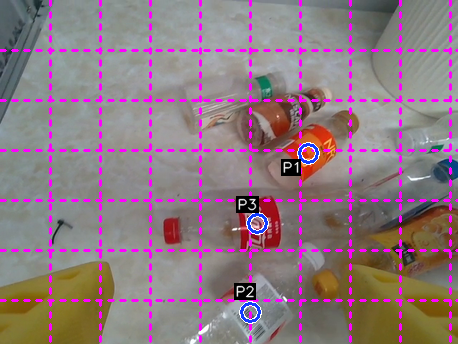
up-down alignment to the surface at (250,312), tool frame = down: 16.1 centimetres
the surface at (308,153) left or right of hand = right
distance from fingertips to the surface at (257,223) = 21.6 centimetres
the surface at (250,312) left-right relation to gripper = right
